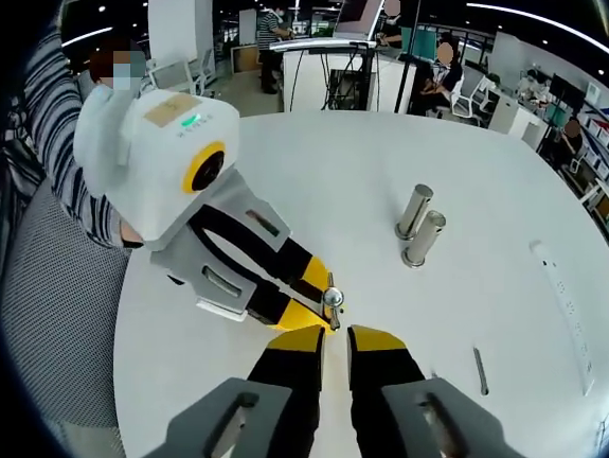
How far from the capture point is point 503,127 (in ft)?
6.22

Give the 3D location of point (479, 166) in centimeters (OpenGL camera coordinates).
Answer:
(36.0, 13.1, -34.9)

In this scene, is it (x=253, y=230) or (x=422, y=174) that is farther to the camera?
(x=422, y=174)

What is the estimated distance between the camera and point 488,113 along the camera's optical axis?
2163 millimetres

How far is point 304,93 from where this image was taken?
5.712ft

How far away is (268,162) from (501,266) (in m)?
0.36

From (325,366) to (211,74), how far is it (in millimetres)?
4677

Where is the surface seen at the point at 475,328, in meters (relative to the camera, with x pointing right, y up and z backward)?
(0.167, -0.101, -0.159)

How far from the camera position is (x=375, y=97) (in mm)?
1665

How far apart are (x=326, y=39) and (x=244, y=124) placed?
299mm

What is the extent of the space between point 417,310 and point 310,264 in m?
0.12

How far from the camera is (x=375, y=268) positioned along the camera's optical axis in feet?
0.70

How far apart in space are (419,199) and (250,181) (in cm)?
21.9

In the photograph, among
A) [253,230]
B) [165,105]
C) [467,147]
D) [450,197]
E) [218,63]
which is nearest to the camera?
[165,105]

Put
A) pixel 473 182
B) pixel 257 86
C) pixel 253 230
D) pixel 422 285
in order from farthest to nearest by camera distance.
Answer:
pixel 257 86 > pixel 473 182 > pixel 422 285 > pixel 253 230

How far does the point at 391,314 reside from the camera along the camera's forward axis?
0.18 metres

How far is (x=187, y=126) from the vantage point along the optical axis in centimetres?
7.1

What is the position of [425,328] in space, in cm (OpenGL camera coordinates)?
(10.8, -9.1, -16.8)

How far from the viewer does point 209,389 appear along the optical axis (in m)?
0.14

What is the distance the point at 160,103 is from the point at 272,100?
320.1 centimetres

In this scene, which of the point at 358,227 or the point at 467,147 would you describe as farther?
the point at 467,147

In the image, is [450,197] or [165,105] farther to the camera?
[450,197]

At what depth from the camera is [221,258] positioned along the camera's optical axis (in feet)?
0.42
